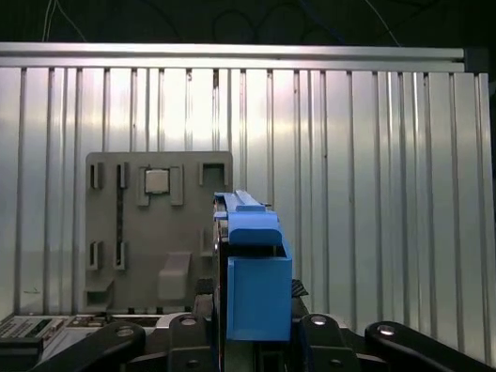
Is the small square chip near [161, 183] more than 0.06 metres in width?
[A] Yes
[B] No
=> B
For this image, determine the depth of the blue rail near [255, 284].
[A] 0.014 metres
[B] 0.027 metres
[C] 0.112 metres
[D] 0.055 metres
=> C
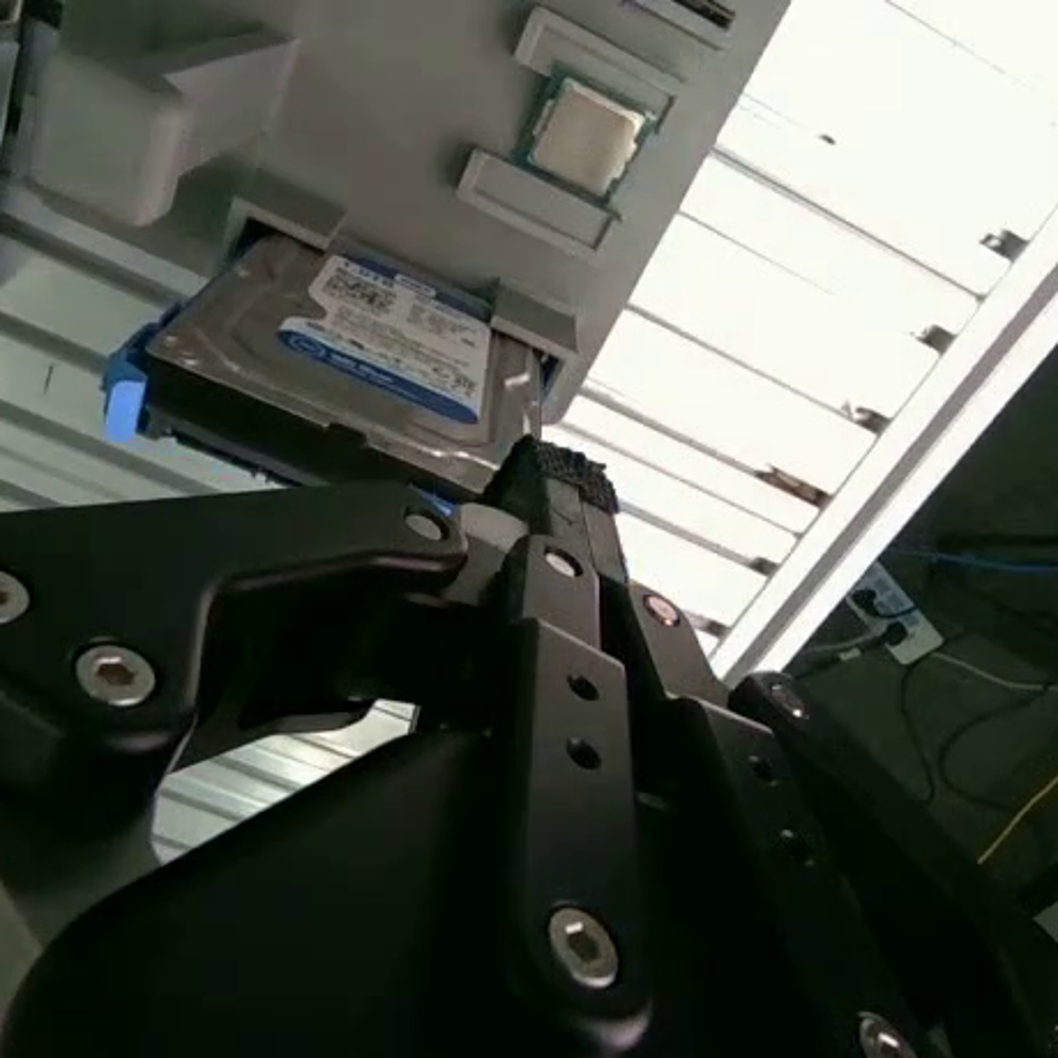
For this image, determine the depth of the small square chip near [582, 134].
[A] 0.307 metres
[B] 0.498 metres
=> A
